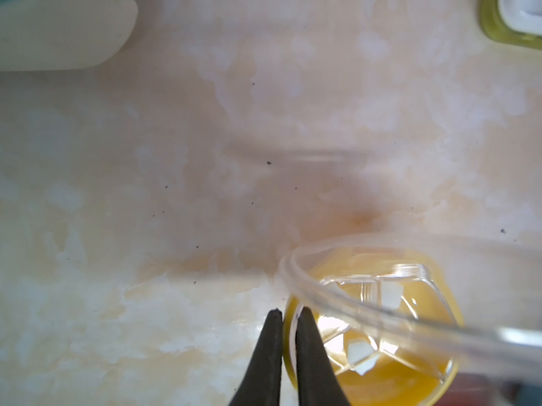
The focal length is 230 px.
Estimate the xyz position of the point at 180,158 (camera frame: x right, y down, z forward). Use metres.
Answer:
(-0.045, -0.021, 0.118)

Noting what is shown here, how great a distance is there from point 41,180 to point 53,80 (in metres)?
0.047

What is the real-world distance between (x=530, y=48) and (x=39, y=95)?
251mm

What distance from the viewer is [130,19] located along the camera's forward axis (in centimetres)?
10.9

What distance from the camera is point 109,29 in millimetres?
106

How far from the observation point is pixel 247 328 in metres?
0.128

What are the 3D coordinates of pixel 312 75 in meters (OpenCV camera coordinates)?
(0.021, -0.060, 0.113)

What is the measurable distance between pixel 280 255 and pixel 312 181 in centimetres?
4.1

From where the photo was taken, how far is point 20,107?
0.117 metres

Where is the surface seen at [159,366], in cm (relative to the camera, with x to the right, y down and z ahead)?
(-6.1, 8.5, 13.2)

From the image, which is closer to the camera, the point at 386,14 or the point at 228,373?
the point at 386,14

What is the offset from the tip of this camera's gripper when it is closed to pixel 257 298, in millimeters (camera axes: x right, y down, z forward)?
(-13, 1, 30)

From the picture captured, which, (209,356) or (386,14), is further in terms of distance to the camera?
(209,356)

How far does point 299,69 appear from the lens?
112mm

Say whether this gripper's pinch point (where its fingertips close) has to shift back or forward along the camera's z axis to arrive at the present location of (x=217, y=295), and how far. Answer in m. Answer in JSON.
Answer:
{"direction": "forward", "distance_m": 0.030}

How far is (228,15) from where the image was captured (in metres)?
0.110

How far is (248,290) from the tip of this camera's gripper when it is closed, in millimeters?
35

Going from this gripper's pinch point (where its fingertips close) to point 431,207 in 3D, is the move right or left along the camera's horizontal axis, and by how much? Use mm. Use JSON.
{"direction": "right", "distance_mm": 82}

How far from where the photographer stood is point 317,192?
0.119m

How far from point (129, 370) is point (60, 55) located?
153 millimetres

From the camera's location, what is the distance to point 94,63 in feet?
0.373

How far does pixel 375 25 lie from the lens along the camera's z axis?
0.109 m

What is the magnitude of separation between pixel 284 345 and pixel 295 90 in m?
0.108

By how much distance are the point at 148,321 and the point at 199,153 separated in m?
0.089
